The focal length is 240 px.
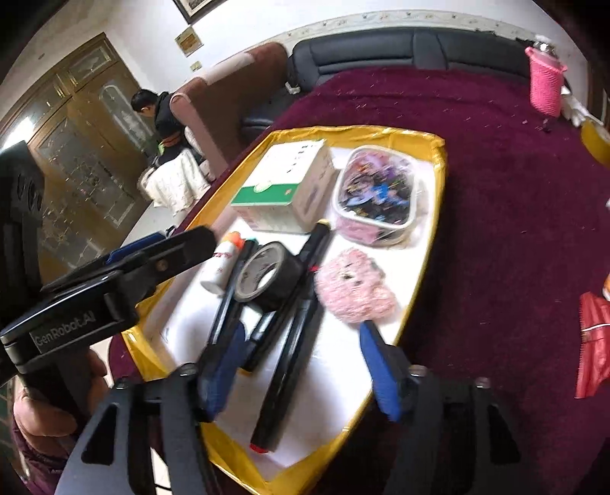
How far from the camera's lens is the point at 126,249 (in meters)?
0.147

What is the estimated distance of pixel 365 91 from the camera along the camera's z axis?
0.379m

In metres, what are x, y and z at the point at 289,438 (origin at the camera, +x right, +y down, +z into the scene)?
(-0.008, 0.119, 0.125)

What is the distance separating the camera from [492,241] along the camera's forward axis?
15.0 cm

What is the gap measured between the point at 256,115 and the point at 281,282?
1.334 m

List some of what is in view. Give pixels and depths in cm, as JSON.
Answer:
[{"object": "red-tipped marker", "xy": [288, 365], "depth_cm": 14.5}, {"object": "pink plush", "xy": [352, 287], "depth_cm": 14.3}]

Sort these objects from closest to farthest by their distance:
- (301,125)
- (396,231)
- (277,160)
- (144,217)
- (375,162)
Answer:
(396,231) < (375,162) < (277,160) < (301,125) < (144,217)

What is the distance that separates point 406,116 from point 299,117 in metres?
0.199

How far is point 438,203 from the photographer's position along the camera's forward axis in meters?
0.140

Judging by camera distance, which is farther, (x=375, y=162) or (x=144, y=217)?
(x=144, y=217)

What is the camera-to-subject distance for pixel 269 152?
0.810 feet

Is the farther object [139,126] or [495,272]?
[139,126]

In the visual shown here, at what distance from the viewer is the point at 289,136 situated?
0.903ft

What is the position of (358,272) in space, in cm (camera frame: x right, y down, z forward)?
(3.6, 0.6, 14.7)

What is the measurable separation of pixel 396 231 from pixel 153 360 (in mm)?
242

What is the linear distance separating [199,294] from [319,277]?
13.8cm

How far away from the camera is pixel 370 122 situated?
30.3cm

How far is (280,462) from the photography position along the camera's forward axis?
0.116 metres
